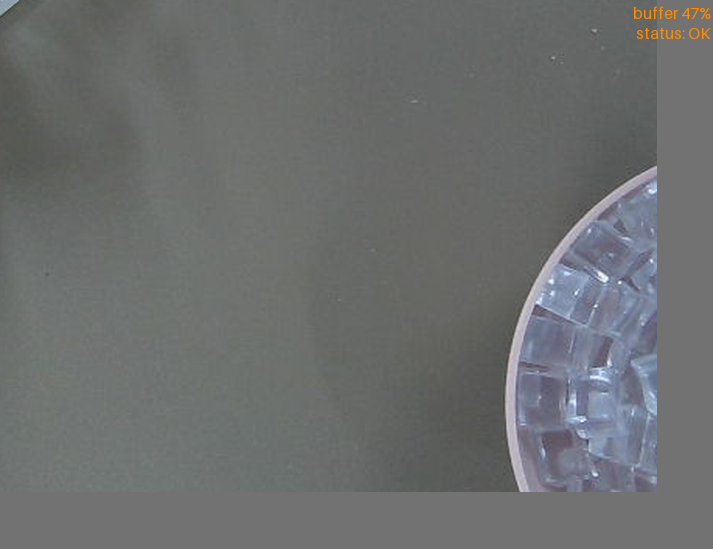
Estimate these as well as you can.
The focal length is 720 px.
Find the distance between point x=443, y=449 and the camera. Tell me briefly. Estimated at 36.9cm.
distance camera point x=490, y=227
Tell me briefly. Approximately 36.6cm.
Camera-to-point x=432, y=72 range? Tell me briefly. Close to 36.9cm.
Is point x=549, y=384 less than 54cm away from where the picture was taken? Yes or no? Yes
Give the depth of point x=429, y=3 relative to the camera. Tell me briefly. Roughly 36.9cm.
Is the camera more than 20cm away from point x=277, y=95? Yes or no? Yes
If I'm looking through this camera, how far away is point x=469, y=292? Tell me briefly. 36.7cm.
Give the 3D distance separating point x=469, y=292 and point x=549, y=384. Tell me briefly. I'd say 8.2cm.
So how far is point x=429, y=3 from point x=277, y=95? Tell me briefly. Looks like 9.3cm.
